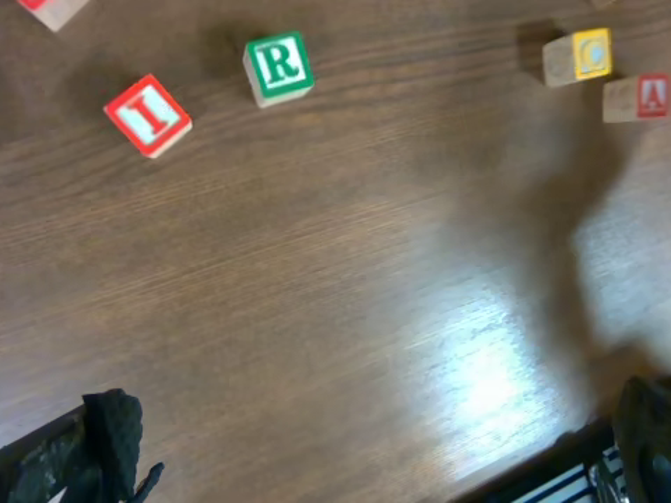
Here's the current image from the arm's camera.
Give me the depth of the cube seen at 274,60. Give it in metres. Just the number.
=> 0.244
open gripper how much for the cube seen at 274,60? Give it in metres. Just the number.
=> 0.033
